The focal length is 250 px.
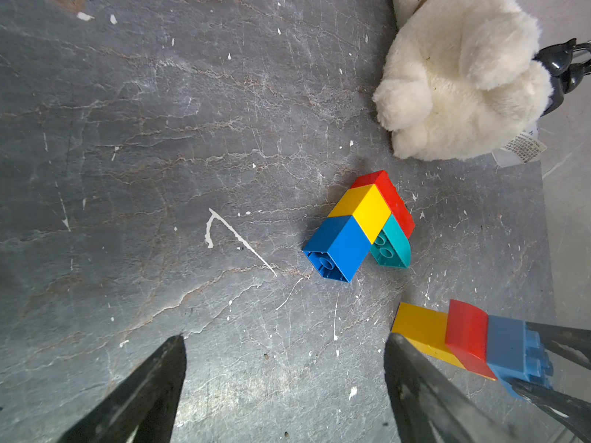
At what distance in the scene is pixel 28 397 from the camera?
0.385ft

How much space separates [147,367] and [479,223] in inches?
18.13

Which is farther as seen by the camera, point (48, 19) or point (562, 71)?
point (562, 71)

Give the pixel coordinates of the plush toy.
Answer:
(460, 84)

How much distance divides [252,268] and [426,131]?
0.222 metres

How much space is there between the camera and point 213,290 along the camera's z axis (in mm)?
168

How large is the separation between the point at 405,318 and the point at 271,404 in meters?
0.153

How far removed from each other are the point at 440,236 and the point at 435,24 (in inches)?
8.71

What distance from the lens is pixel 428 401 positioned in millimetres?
73

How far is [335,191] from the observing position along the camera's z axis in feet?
0.770

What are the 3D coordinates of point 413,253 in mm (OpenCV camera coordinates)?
(137, 34, 297)

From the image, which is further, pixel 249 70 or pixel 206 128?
pixel 249 70

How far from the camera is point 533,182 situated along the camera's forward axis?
1.833 feet

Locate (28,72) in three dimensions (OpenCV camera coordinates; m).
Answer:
(-0.140, -0.073, 0.121)

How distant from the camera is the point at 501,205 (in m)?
0.450

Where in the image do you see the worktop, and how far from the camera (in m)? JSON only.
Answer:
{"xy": [84, 172], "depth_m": 0.132}

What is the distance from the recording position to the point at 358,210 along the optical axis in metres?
0.204

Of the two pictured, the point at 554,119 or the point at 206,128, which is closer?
the point at 206,128

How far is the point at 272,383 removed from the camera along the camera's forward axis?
0.617 feet
